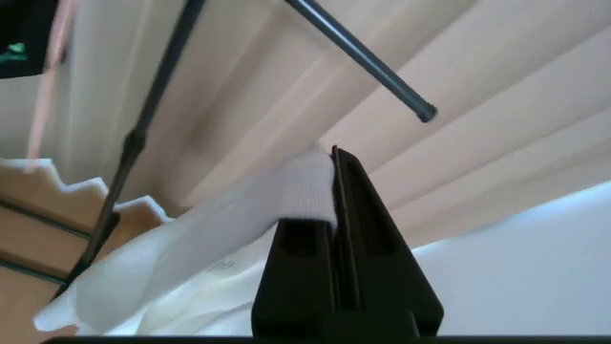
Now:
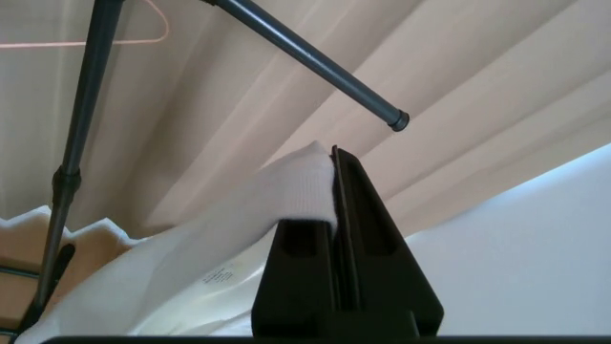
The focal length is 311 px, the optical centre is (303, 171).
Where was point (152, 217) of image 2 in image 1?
[188, 197]
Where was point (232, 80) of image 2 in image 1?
[281, 73]
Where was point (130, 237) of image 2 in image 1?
[166, 214]
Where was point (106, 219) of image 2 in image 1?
[147, 196]
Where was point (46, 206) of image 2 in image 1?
[99, 178]
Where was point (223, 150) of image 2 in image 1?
[264, 139]
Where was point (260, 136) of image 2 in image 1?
[299, 128]
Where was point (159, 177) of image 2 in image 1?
[202, 159]
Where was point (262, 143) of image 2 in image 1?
[300, 136]
